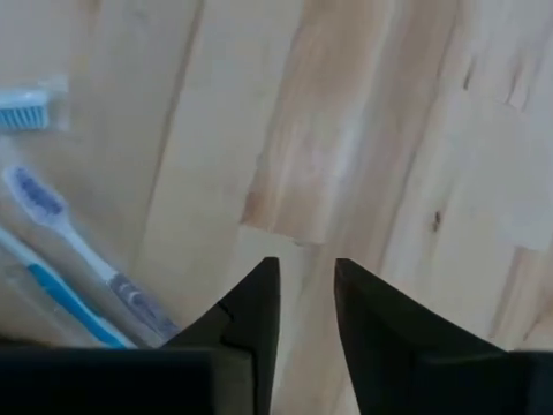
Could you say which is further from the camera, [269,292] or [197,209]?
[197,209]

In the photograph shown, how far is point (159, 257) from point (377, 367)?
0.134 metres

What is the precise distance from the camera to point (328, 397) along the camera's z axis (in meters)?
0.205

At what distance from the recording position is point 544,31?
0.661 feet

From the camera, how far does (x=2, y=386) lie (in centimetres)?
3.5

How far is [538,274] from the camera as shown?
0.714 ft

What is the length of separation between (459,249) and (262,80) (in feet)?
0.458

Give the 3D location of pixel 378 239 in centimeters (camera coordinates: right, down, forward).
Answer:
(5.4, 1.7, 19.9)

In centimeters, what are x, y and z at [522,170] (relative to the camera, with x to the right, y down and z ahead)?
(13.6, -2.1, 20.8)

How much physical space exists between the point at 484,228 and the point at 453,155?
46 mm

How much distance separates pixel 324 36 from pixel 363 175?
7.1 centimetres

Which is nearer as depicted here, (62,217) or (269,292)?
(269,292)

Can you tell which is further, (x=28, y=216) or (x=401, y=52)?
(x=401, y=52)

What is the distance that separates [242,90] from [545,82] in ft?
0.542

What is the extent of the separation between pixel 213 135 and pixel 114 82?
1.98 inches

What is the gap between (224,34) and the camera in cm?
17.6

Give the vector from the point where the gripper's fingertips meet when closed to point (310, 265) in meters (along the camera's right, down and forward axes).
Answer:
(0.008, 0.011, 0.086)

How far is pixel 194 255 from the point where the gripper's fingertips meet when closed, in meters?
0.091

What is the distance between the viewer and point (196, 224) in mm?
183

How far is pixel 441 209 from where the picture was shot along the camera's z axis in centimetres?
20.3

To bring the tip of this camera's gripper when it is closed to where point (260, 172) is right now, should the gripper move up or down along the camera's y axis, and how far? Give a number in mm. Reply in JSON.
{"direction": "up", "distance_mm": 36}

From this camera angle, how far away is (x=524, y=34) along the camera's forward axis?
200 millimetres

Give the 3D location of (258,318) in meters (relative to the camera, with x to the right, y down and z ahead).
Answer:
(-0.003, 0.020, 0.069)

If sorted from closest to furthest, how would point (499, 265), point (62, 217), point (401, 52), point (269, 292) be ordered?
1. point (269, 292)
2. point (62, 217)
3. point (401, 52)
4. point (499, 265)

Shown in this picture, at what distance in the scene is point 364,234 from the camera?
19.8 centimetres

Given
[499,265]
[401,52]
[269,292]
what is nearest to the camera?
[269,292]

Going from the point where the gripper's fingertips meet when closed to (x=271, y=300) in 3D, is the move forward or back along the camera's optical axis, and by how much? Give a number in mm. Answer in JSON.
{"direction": "back", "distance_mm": 28}
